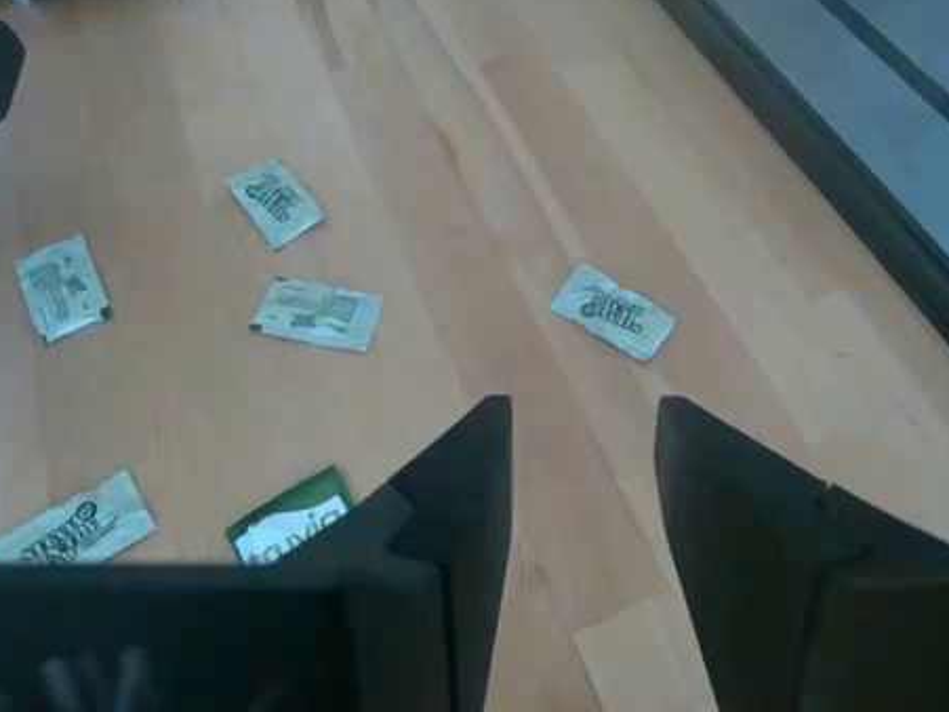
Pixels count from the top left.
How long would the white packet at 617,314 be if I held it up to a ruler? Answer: 58 millimeters
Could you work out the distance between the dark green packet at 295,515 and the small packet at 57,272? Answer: 195 millimeters
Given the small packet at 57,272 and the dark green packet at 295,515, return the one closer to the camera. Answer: The dark green packet
